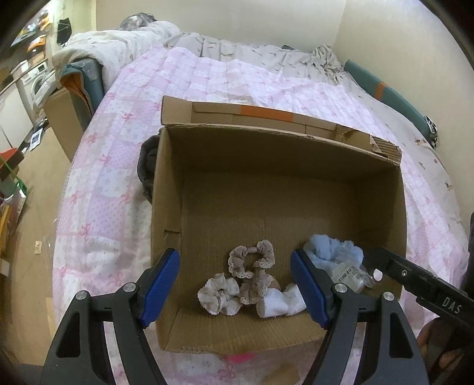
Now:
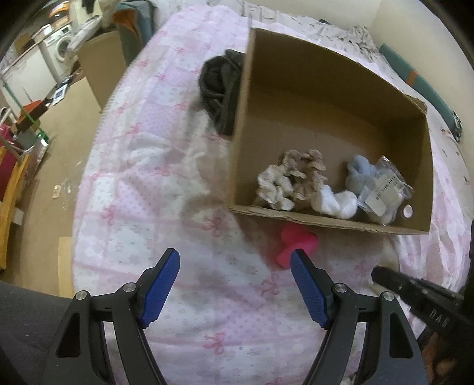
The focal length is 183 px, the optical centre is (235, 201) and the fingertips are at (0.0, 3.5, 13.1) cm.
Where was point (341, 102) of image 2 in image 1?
[295, 172]
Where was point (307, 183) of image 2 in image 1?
[253, 284]
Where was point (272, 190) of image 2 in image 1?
[213, 302]
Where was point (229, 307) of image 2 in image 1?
out of view
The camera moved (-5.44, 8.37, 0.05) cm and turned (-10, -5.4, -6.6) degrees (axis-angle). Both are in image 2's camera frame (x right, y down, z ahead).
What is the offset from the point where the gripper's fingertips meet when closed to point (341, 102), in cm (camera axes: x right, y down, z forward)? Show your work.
In image 1: (295, 172)
Lens distortion: too large to triangulate
Depth by eye ≈ 21.1 cm
Right of the camera ≈ 16.0 cm
Down from the camera ≈ -14.8 cm
From the fingertips = (right, down, depth) − fingertips = (16.0, -14.8, 21.1) − (0.0, 3.5, 13.1) = (16.0, -18.3, 8.0) cm
Between the fingers? no
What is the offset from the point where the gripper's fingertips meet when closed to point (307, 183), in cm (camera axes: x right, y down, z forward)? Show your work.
In image 1: (253, 284)
Lens distortion: too large to triangulate
Depth by eye ≈ 20.2 cm
Right of the camera ≈ 8.4 cm
Down from the camera ≈ -2.1 cm
From the fingertips = (right, down, depth) − fingertips = (8.4, -2.1, 20.2) − (0.0, 3.5, 13.1) = (8.4, -5.6, 7.1) cm
Between the fingers? no
